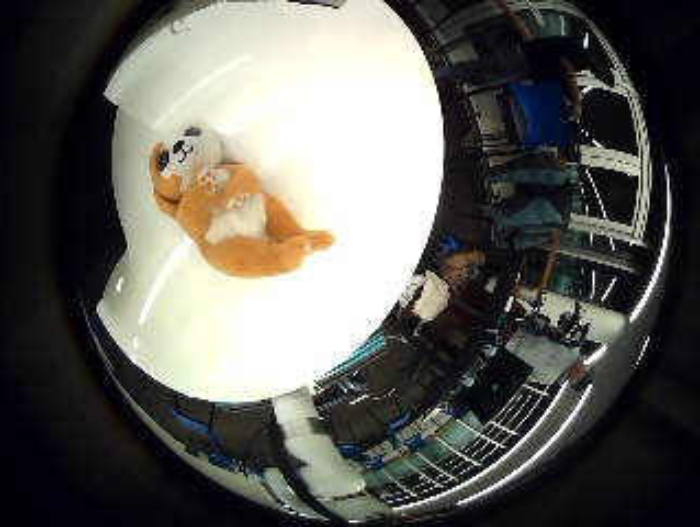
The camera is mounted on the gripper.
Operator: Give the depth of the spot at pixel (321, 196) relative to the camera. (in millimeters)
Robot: Approximately 205 millimeters.
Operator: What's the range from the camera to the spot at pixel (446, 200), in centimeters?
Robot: I'd estimate 133.3 centimeters.
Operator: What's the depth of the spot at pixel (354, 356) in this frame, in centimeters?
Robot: Roughly 45.0 centimeters.
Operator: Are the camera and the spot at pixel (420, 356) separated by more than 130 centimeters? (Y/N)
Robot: Y
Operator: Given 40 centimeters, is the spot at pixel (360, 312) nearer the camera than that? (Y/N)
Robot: Y
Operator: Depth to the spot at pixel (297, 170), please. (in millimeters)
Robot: I'd say 181 millimeters.
